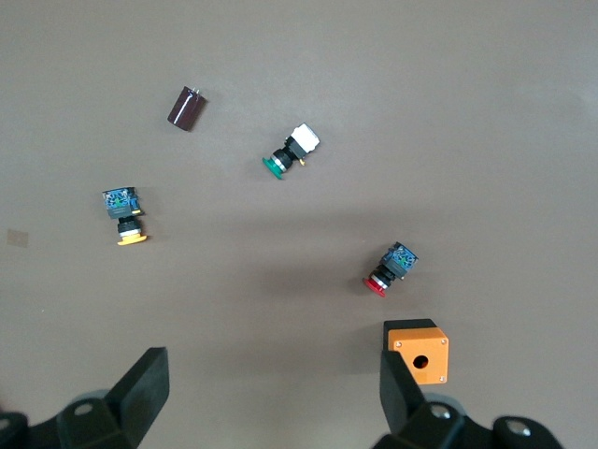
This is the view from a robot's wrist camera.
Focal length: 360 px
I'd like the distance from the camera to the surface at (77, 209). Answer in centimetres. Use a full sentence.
Looking through the camera, the surface at (77, 209) is about 52.3 cm away.
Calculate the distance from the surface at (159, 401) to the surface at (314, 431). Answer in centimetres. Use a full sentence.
Between the surface at (159, 401) and the surface at (314, 431), the distance is 54.2 cm.
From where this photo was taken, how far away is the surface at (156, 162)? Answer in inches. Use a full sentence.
The estimated depth of the surface at (156, 162) from the camera is 20.2 in.
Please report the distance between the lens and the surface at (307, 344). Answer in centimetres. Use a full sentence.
The range from the camera to the surface at (307, 344) is 56.8 cm.
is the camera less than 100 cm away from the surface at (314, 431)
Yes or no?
yes
